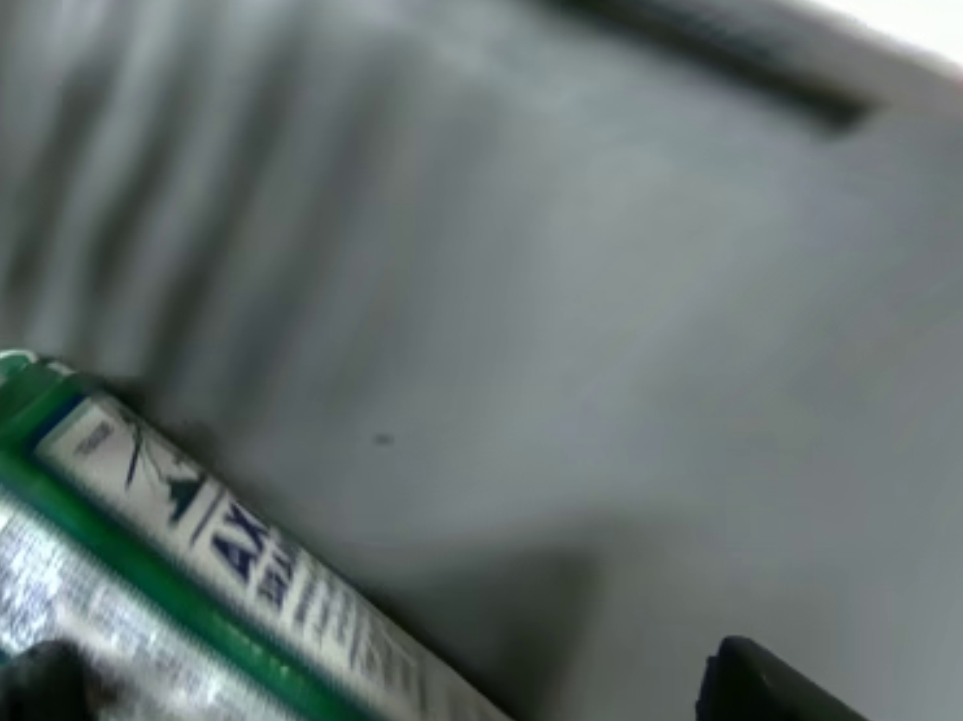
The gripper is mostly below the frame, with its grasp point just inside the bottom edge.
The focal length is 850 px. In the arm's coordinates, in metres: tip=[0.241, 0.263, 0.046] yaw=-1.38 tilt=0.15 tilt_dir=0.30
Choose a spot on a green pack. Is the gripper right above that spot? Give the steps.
Green pack: pixel (286, 719)
Going straight down, the gripper lands at: (392, 559)
Offset right in the image ≈ -0.011 m
Offset up in the image ≈ -0.004 m
Image right, in the arm's axes = (cos(yaw), sin(yaw)) = (cos(-1.38), sin(-1.38)) = (0.190, -0.982)
Image up, in the arm's axes = (-sin(yaw), cos(yaw)) = (0.982, 0.190)
Move = offset right · image right + offset up · image up = -0.011 · (0.190, -0.982) + (-0.004) · (0.982, 0.190) = (-0.006, 0.010) m
New position = tip + move = (0.241, 0.263) + (-0.006, 0.010) = (0.235, 0.273) m
Length of the move = √((-0.006)² + 0.010²) = 0.012 m
Lined up (within 0.02 m)? 0.012 < 0.02, so yes
